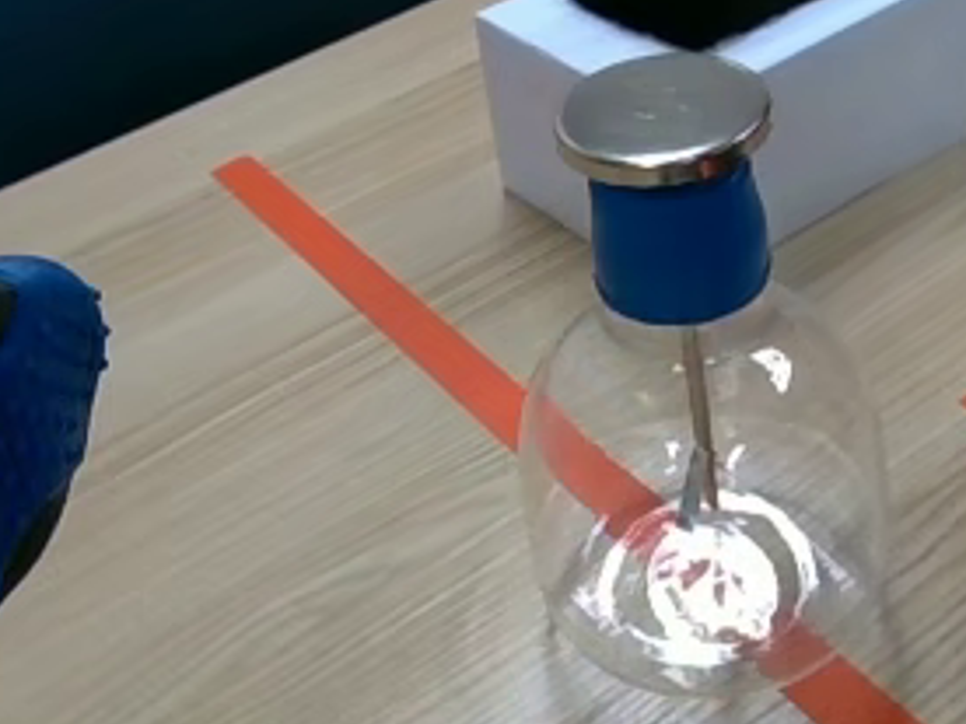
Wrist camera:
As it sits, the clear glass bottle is 0.154 m tall.
